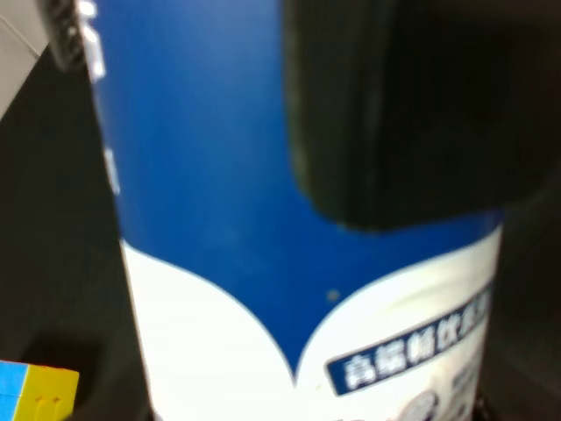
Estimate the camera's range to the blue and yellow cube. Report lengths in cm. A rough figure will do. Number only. 32
